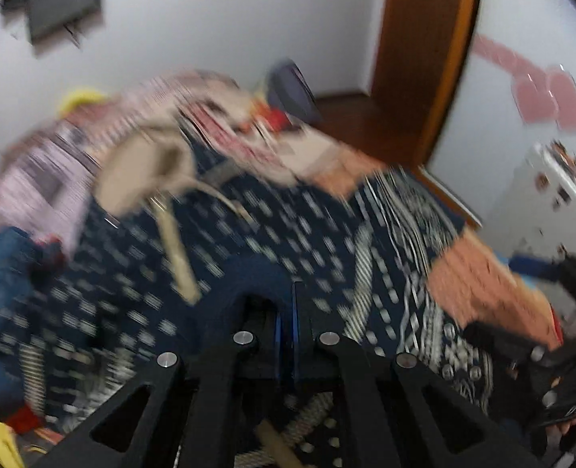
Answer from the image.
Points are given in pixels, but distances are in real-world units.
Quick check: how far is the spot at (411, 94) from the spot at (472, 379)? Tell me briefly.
Just about 1874 mm.
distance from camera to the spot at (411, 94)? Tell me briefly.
About 1425 mm from the camera.
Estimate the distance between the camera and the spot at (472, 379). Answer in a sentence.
It's roughly 144 mm from the lens.
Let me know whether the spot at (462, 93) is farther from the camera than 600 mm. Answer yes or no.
yes
